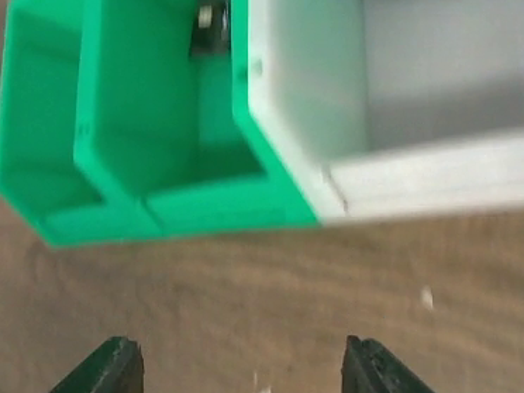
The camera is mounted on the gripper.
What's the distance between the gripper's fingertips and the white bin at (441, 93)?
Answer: 18.4 cm
